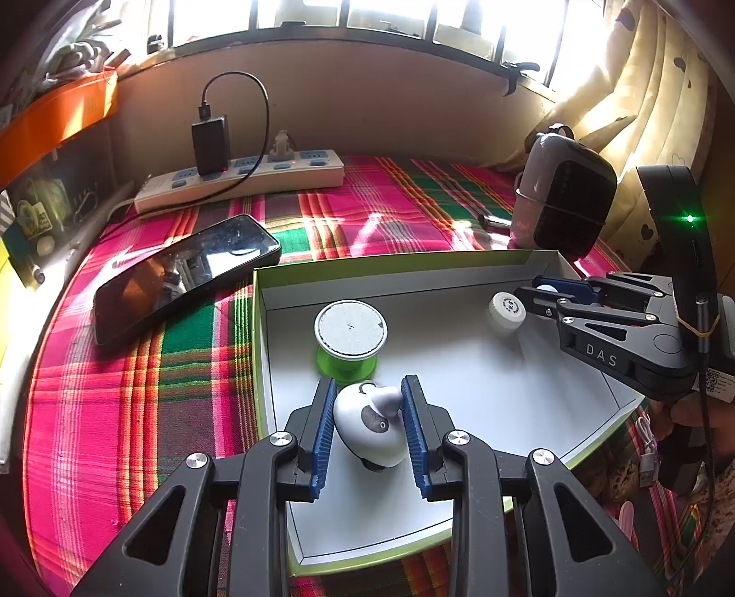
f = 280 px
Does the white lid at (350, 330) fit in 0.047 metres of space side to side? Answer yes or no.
yes

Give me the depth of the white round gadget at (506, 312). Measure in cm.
Somewhere near 16.9 centimetres.

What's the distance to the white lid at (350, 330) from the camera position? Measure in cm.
About 13.0 centimetres from the camera.

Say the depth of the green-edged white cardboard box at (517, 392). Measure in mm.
I'd say 153 millimetres.

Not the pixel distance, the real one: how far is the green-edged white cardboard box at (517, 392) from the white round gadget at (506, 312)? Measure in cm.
Approximately 5.2 centimetres.

